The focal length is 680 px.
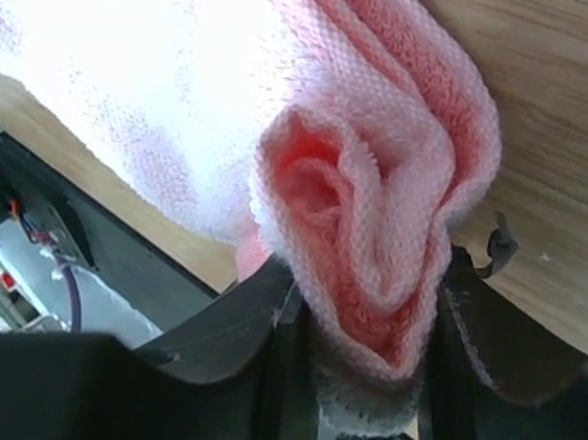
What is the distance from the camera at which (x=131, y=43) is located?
17.3 centimetres

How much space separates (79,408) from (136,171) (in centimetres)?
17.5

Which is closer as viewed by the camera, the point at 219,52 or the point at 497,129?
the point at 497,129

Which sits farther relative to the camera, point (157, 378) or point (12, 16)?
point (12, 16)

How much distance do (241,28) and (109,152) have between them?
0.09 metres

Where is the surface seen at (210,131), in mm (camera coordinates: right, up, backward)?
(-21, 22, -171)

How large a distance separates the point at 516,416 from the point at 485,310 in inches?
1.82

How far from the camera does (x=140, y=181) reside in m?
0.21

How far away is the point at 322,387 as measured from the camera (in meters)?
0.11

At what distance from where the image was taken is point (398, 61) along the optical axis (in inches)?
4.82

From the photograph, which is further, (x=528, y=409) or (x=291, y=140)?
(x=291, y=140)

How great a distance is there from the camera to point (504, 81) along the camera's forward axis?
11.2 centimetres

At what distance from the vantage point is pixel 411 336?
11.0 cm

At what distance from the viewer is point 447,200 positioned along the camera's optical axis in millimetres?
121

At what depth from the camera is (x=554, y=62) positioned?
10.2cm

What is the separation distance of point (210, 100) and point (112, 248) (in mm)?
265

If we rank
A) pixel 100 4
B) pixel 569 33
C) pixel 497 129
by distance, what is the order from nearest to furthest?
pixel 569 33 < pixel 497 129 < pixel 100 4

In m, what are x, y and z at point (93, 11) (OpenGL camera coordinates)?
(-0.051, 0.053, -0.174)

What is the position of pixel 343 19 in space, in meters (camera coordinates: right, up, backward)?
(0.009, 0.037, -0.121)

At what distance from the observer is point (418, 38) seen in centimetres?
11.7

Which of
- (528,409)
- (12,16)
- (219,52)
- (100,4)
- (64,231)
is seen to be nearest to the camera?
(528,409)

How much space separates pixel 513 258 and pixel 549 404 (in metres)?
0.11

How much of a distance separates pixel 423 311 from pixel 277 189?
0.04 metres
